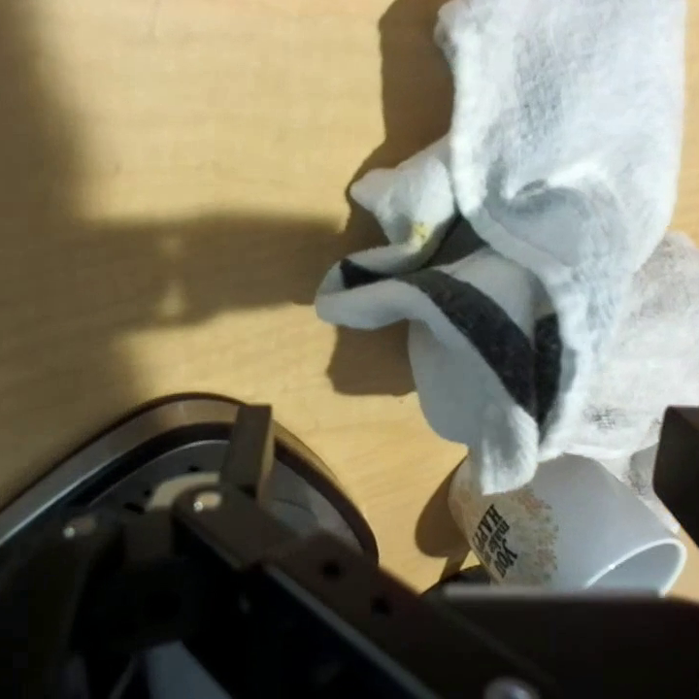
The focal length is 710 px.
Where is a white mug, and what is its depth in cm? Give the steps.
Position in the image: (562, 535)
Opposite edges: (455, 518), (664, 526)
Size in pixels = sqrt((664 - 455)^2 + (526 - 518)^2) = 209 px
Real size: about 9.7 cm
Distance = focal length * real size / size in pixels = 710 * 9.7 / 209 = 33.0 cm
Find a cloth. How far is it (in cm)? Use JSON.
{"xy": [583, 326], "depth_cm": 18.2}
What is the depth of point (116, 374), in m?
0.240
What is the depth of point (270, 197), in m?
0.227
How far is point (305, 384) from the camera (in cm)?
28.2
